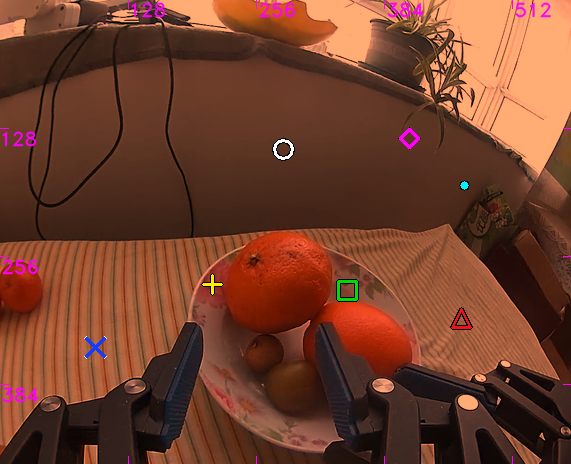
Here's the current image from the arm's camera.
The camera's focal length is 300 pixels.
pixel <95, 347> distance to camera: 6 in.
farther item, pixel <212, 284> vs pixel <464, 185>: Pixel <464, 185>.
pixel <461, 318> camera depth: 12 in.
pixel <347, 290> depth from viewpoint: 10 in.
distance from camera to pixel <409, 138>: 20 in.
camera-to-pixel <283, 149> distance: 17 in.
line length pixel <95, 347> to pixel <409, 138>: 22 in.
